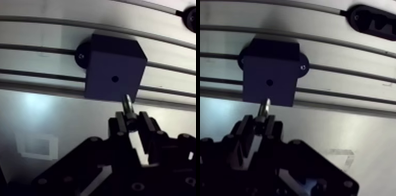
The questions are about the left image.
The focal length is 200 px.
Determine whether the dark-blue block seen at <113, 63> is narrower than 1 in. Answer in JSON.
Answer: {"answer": false}
